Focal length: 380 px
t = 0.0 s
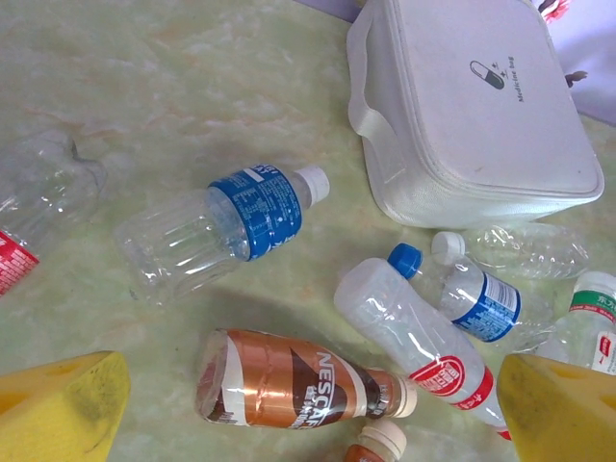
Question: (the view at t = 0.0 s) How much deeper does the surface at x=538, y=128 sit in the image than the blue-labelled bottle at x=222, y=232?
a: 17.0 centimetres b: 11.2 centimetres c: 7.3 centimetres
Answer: b: 11.2 centimetres

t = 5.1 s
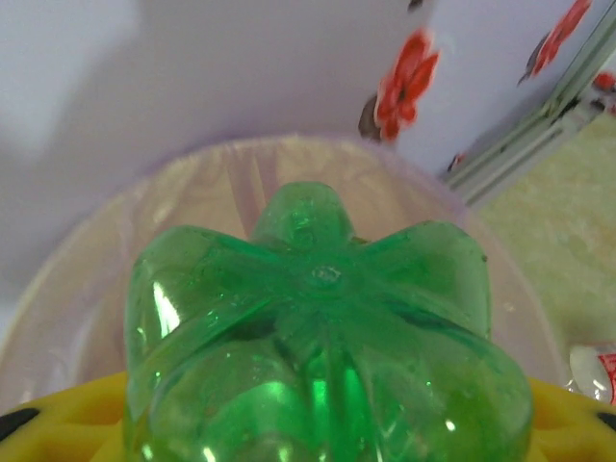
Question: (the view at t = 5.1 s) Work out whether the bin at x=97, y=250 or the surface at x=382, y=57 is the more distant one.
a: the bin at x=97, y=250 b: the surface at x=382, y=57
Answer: b: the surface at x=382, y=57

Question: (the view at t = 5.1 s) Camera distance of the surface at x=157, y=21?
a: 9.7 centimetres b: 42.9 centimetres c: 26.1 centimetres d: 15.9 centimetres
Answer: d: 15.9 centimetres

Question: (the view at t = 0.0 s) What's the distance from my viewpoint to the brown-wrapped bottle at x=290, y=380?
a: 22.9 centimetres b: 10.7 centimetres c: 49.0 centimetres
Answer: a: 22.9 centimetres

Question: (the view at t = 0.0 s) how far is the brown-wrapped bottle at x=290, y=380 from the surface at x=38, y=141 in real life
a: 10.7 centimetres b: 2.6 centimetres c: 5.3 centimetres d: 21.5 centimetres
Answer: d: 21.5 centimetres

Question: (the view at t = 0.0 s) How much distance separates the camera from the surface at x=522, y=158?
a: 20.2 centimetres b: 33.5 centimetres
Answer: b: 33.5 centimetres

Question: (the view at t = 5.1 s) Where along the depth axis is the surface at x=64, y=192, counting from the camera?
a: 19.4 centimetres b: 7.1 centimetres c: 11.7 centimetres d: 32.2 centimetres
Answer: a: 19.4 centimetres

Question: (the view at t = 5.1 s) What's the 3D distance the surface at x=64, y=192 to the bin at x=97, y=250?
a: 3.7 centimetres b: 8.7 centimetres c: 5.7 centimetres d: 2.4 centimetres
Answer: a: 3.7 centimetres

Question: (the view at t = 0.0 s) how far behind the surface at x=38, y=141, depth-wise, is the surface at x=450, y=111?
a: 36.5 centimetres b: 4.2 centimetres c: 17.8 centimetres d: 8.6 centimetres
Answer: d: 8.6 centimetres

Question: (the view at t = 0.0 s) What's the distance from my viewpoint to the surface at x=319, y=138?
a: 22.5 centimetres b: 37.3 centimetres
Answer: b: 37.3 centimetres

